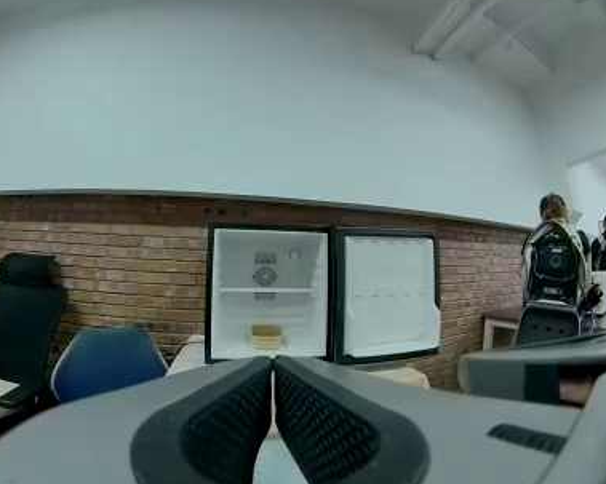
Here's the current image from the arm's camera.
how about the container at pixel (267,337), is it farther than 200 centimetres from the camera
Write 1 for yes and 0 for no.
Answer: 0
